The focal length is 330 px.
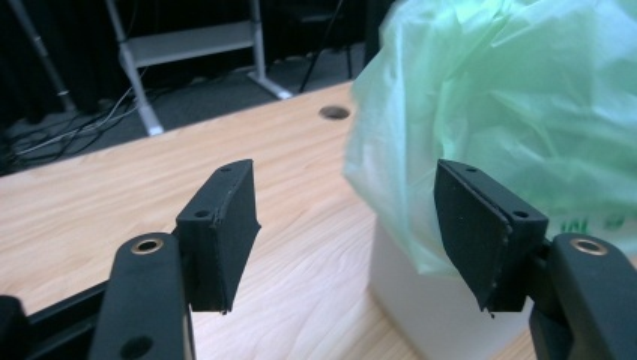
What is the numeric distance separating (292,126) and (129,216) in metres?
0.249

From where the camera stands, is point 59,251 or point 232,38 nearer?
point 59,251

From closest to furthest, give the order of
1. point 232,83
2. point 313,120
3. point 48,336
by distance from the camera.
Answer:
1. point 48,336
2. point 313,120
3. point 232,83

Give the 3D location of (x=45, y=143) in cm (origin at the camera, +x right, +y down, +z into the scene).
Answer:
(-133.7, -18.2, 158.3)

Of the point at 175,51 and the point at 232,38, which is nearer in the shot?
the point at 175,51

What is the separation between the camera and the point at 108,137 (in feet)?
5.476

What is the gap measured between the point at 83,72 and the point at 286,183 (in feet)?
6.323

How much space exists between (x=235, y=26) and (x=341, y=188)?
6.428 ft

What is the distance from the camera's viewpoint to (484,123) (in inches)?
4.15

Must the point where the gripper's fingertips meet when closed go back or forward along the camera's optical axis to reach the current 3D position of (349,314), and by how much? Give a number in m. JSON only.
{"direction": "forward", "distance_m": 0.150}

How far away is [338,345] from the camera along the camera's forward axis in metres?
0.241

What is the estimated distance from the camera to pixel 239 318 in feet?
0.838

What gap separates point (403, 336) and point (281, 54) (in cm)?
243.5

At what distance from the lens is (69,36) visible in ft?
5.394

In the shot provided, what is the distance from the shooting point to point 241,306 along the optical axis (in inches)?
10.35

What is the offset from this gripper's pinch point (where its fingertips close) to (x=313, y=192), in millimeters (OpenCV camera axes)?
(-16, 12, 264)

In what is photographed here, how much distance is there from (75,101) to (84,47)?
0.983 feet

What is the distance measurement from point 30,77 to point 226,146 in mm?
1887

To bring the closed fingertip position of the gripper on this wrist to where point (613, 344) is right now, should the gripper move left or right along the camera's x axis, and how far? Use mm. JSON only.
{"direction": "right", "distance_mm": 32}

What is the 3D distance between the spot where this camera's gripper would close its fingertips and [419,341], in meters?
0.181

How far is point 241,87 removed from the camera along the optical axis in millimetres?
2178

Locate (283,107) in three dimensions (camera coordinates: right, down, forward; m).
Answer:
(-0.059, -0.122, 0.543)

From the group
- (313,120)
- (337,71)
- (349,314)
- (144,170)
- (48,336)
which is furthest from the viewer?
(337,71)

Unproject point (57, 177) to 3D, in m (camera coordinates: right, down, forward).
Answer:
(-0.309, -0.003, 0.383)

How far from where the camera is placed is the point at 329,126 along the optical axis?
494 millimetres

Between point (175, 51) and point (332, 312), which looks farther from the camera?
point (175, 51)

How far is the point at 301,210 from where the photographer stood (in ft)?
1.155
